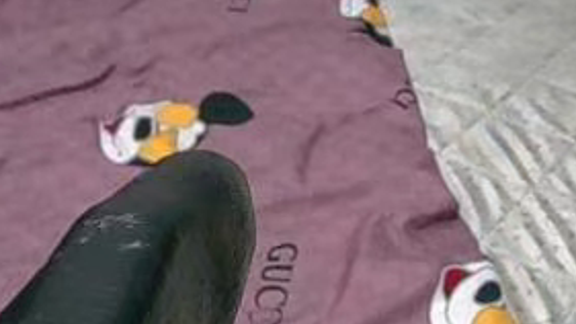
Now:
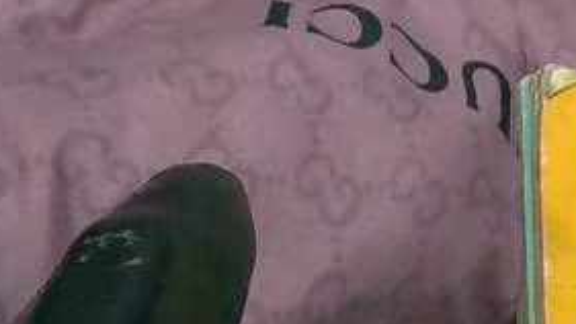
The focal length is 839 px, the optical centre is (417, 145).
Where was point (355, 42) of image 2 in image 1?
out of view
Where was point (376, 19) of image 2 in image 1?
out of view
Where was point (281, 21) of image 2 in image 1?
out of view
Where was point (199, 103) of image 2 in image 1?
out of view
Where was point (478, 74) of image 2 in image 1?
out of view
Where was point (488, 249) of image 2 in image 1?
out of view
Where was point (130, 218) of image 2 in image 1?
on the gripper
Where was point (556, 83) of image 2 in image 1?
out of view
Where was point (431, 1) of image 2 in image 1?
out of view
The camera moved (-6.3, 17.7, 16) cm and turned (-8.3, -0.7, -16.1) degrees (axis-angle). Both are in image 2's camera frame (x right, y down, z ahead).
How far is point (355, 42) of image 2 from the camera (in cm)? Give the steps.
Same point in image 1: out of view, so can't triangulate
Depth ≈ 20.7 cm
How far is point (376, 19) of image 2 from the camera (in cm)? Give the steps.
Same point in image 1: out of view, so can't triangulate
Depth ≈ 22.2 cm
